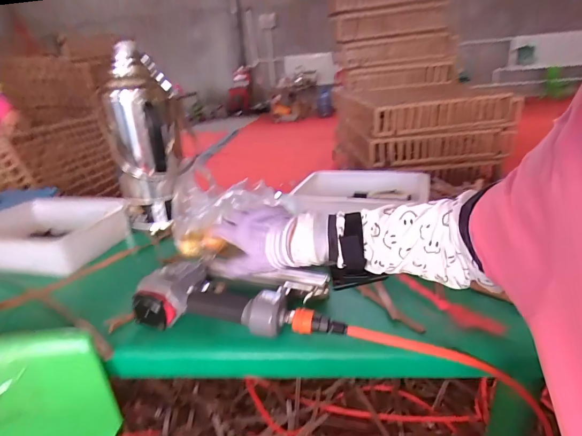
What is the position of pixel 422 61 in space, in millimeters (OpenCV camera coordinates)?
(709, -848, 1884)

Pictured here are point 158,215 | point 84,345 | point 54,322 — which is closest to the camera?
point 84,345

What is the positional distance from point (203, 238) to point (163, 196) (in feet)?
0.56

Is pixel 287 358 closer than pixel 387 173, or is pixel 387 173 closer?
pixel 287 358

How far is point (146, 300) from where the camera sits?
0.44 m

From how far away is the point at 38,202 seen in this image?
30.96 inches

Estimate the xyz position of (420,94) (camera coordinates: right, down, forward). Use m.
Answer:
(0.725, -0.692, 1.949)

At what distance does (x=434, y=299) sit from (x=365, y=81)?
1818mm

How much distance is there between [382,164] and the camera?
1765 mm

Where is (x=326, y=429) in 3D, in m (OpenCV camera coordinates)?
(0.084, 0.502, 0.825)

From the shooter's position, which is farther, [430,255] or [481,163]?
[481,163]

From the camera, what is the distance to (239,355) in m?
0.44

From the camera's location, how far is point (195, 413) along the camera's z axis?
0.87 metres

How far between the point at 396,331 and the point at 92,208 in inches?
26.81

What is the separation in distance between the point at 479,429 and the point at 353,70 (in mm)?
1846

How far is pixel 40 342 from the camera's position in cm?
40.6

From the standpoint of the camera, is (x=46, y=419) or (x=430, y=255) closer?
(x=430, y=255)

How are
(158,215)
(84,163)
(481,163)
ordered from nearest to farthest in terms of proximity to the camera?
(158,215), (84,163), (481,163)

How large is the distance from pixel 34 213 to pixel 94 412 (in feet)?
1.80

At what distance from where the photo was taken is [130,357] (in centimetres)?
44.1

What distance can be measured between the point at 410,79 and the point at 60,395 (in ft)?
6.72

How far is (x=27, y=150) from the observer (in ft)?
4.31

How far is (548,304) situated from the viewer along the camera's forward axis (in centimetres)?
19.6
